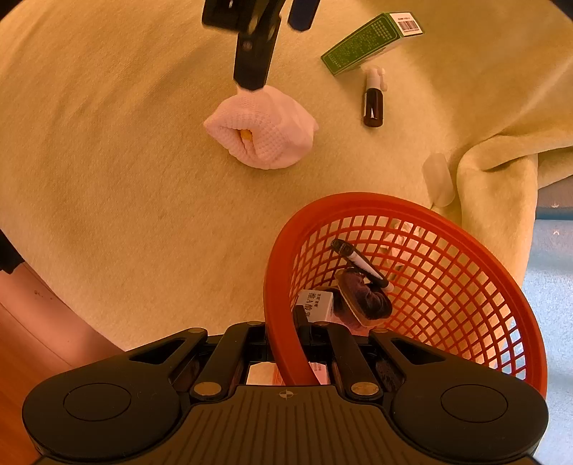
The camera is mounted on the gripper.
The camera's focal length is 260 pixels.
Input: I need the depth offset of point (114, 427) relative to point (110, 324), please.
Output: approx. -138 millimetres
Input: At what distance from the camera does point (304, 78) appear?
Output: approx. 225 millimetres
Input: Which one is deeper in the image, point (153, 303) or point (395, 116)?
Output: point (395, 116)
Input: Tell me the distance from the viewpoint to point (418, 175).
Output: approx. 302 millimetres
